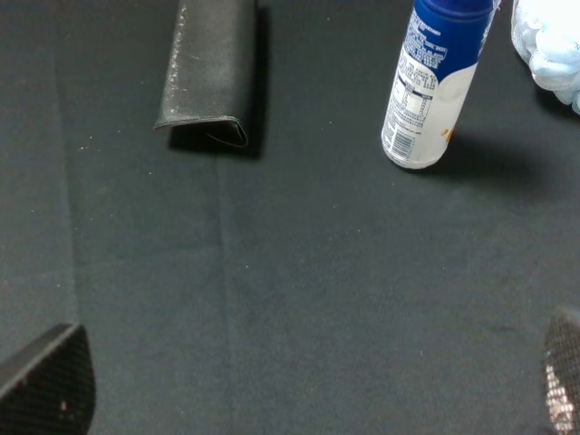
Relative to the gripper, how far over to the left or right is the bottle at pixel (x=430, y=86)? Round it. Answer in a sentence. The left/right gap between the gripper fingers and the bottle at pixel (x=430, y=86) measures 8 centimetres to the right.
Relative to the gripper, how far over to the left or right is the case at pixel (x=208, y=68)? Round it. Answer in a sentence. The left/right gap between the gripper fingers and the case at pixel (x=208, y=68) measures 7 centimetres to the left.
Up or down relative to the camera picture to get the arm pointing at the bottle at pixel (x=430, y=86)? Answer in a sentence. In the wrist camera frame, the gripper points at the bottle at pixel (x=430, y=86) by going up.
